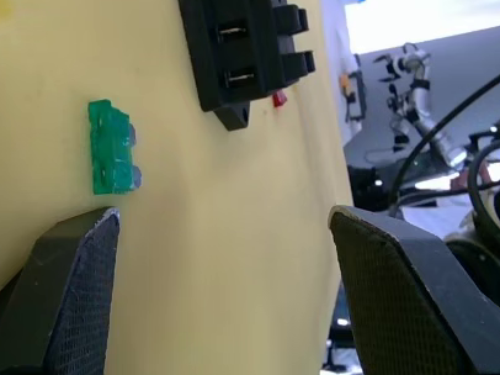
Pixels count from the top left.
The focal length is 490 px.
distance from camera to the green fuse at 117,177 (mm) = 100
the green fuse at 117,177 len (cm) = 1.8
